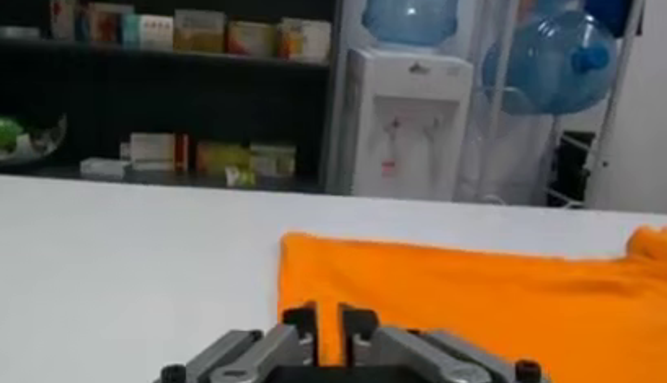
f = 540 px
1. i need the depth for the spot at column 618, row 62
(Unit: centimeters) Number only.
147
2. in the picture how much farther away the spot at column 477, row 127 is than the spot at column 134, row 163
(Unit: centimeters) Number only.
25
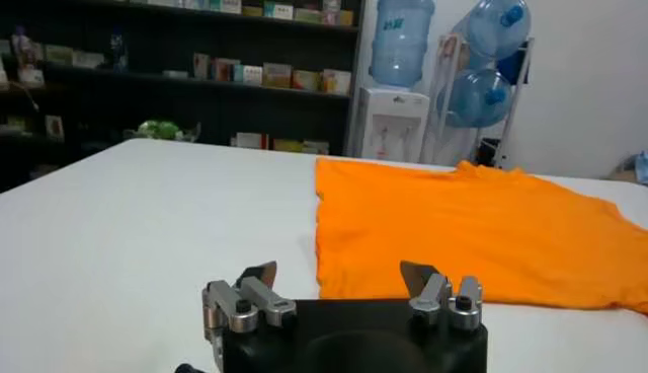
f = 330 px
3. i need the depth for the spot at column 403, row 84
(Unit: centimeters) Number only.
162
4. in the picture how much farther away the spot at column 483, row 136 is than the spot at column 91, row 259
(Unit: centimeters) Number only.
167
